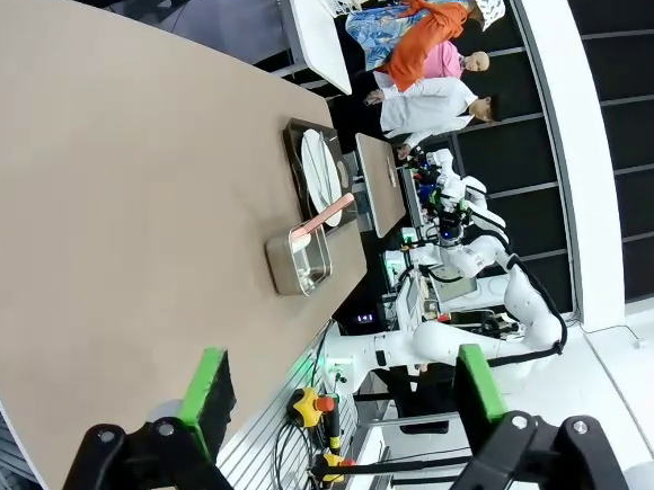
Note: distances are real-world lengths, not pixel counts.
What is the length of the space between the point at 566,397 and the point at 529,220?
212.4 centimetres

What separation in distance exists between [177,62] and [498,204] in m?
4.596

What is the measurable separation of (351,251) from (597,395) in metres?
3.409

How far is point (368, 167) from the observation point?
2319 millimetres

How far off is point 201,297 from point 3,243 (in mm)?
289

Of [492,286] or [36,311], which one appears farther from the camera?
[492,286]

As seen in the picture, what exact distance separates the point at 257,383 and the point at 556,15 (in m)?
4.987

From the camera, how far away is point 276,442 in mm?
875

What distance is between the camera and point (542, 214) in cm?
439.0

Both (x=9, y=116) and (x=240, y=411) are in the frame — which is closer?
(x=9, y=116)

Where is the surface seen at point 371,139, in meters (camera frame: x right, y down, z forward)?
(0.284, -0.681, 2.560)

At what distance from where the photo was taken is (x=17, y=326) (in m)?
0.276

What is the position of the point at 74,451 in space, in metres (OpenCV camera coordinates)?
(-0.235, 0.191, 0.295)

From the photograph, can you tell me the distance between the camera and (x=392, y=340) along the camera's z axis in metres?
1.187

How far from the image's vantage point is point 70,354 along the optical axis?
0.323 metres

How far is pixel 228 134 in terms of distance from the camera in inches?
26.62

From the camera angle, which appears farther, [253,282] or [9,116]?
[253,282]

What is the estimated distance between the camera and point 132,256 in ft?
1.407

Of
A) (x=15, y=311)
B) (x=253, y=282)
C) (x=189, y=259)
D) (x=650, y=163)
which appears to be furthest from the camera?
(x=650, y=163)

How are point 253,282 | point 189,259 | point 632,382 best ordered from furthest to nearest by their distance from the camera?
1. point 632,382
2. point 253,282
3. point 189,259

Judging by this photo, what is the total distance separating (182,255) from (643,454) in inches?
139.57

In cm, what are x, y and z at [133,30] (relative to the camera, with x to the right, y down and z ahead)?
(-26.8, -29.4, 46.8)

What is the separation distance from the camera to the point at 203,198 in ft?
1.896
